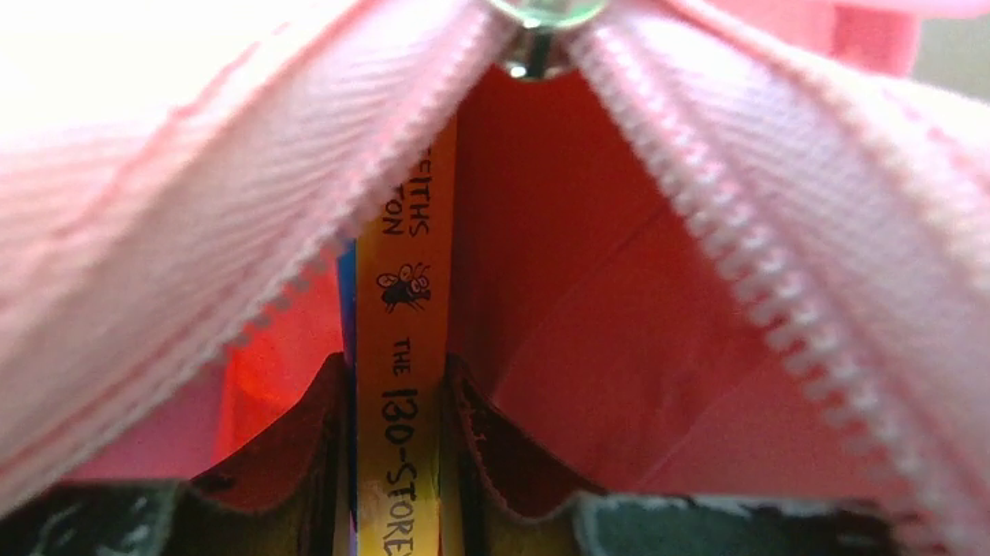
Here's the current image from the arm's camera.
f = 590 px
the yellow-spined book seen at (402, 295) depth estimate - 11.2 cm
